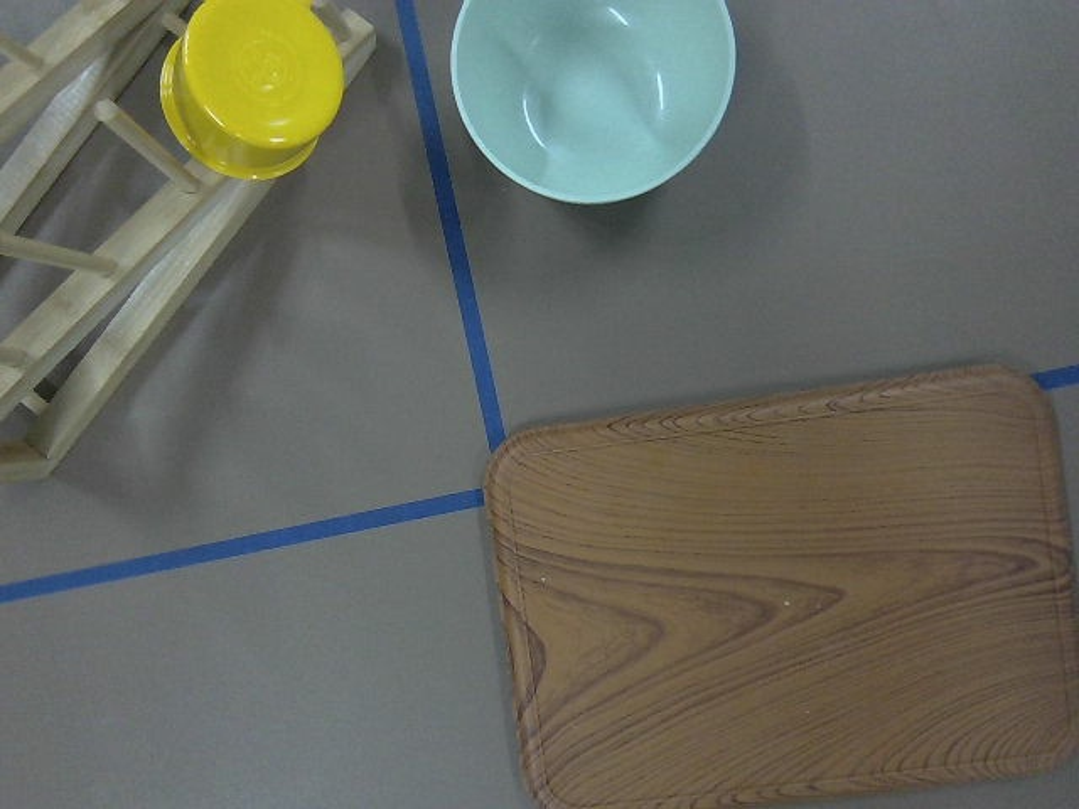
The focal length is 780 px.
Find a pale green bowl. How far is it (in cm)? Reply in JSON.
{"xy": [590, 100], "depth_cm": 41.7}
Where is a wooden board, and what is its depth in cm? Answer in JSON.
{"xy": [803, 594], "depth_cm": 40.9}
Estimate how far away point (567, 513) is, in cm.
41.6
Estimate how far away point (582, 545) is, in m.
0.416
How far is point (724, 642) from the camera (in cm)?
41.2
